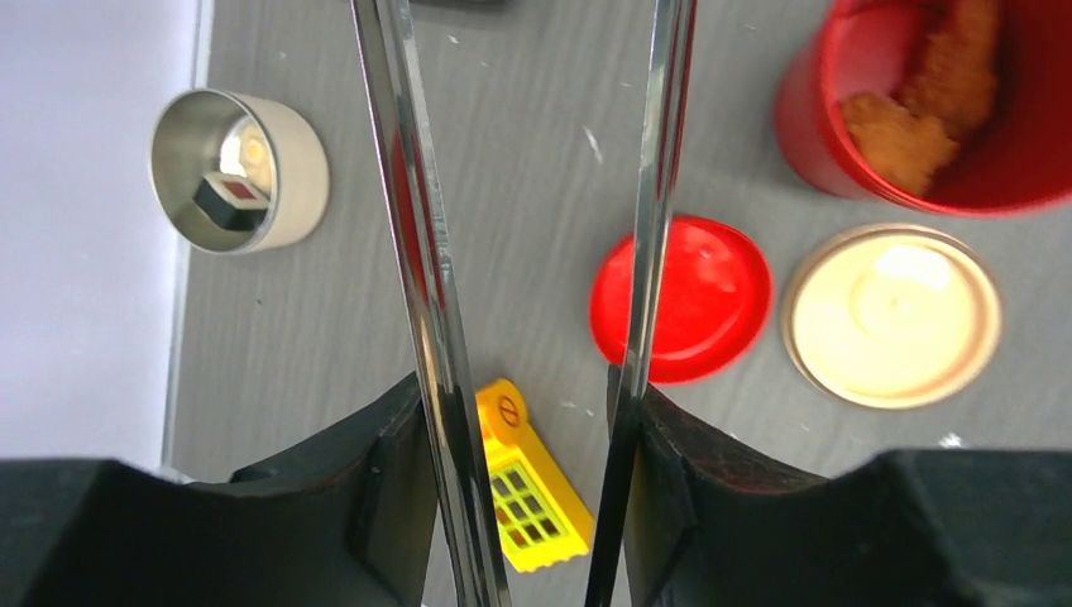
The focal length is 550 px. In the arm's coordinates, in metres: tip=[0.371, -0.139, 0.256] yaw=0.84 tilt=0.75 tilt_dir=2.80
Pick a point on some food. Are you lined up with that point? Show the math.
Food: at (909, 133)
Going straight down, the gripper lands at: (648, 271)
Offset right in the picture: about 0.131 m
Offset up in the picture: about 0.080 m
Picture right, in the arm's axes = (cos(yaw), sin(yaw)) = (cos(0.84), sin(0.84)) = (0.667, 0.745)
Picture up, in the arm's axes = (-sin(yaw), cos(yaw)) = (-0.745, 0.667)
Move = offset right * picture right + offset up * picture up = 0.131 * (0.667, 0.745) + 0.080 * (-0.745, 0.667) = (0.028, 0.151) m
Target = tip + move = (0.371, -0.139) + (0.028, 0.151) = (0.399, 0.012) m
Distance to move = sqrt(0.028^2 + 0.151^2) = 0.154 m
Lined up (within 0.02 m)? 0.154 >= 0.02, so no
